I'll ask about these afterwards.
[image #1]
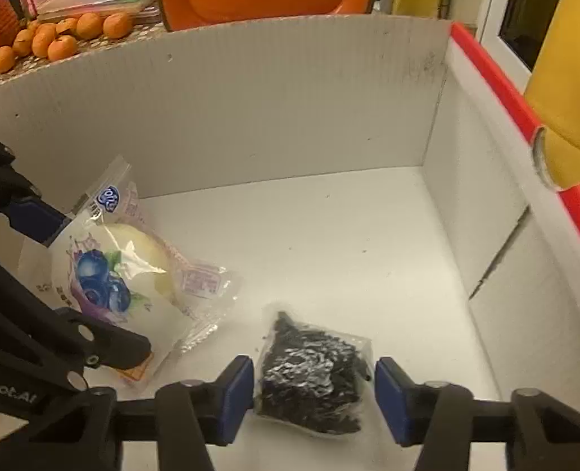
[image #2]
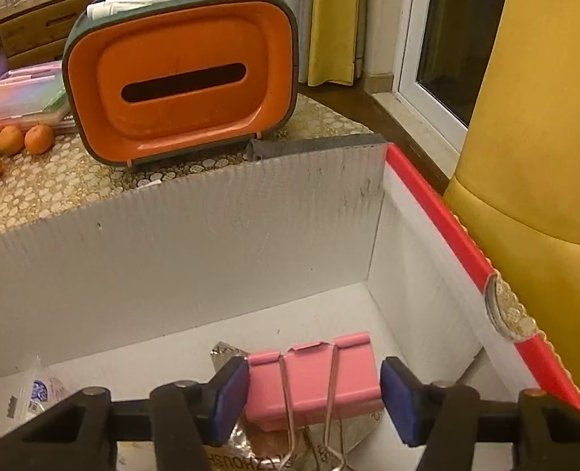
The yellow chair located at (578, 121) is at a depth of 24 cm.
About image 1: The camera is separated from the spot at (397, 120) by 23 cm.
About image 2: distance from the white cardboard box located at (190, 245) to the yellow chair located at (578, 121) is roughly 27 cm
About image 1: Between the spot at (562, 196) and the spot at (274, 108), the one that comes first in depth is the spot at (562, 196).
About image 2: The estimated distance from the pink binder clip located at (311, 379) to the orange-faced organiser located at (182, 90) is 27 cm.
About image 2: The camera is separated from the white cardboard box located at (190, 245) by 20 cm.
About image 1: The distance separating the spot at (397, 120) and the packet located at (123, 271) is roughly 17 cm.
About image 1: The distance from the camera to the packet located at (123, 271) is 17 cm.
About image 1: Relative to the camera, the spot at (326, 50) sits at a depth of 20 cm.
